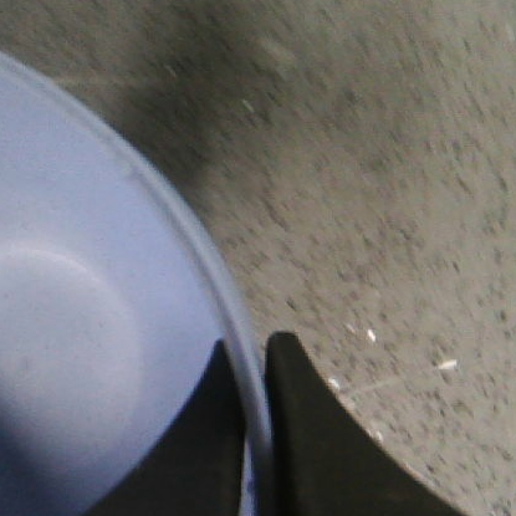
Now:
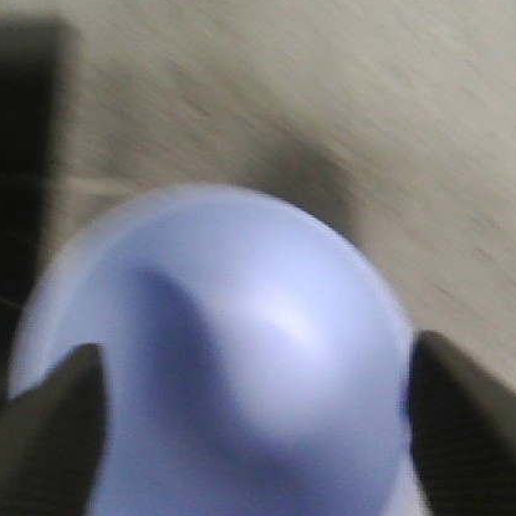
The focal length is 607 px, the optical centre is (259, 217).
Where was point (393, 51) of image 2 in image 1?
out of view
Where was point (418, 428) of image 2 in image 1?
on the gripper
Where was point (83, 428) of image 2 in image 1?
on the gripper
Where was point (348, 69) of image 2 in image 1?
out of view
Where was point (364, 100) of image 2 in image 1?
out of view
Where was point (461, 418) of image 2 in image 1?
on the gripper
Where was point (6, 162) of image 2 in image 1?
out of view
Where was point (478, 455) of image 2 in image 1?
on the gripper
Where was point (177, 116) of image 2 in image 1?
out of view
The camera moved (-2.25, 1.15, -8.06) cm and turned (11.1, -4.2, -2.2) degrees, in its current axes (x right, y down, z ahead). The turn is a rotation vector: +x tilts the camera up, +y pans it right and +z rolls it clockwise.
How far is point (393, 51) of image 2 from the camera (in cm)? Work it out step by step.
Match in image 1: out of view, so can't triangulate
Depth ~ 32.4 cm
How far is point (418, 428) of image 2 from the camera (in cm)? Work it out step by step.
Match in image 1: it moves with the camera, so can't triangulate
Depth ~ 10.8 cm
